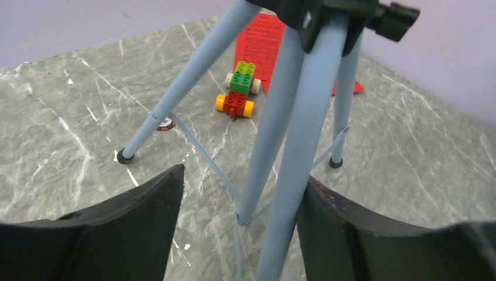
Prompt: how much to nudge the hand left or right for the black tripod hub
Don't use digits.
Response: right: fifty-six millimetres

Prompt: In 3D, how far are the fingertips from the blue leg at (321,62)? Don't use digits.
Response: seventy-five millimetres

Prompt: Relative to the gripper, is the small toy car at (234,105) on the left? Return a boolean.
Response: true

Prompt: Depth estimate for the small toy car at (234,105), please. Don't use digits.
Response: four hundred thirteen millimetres

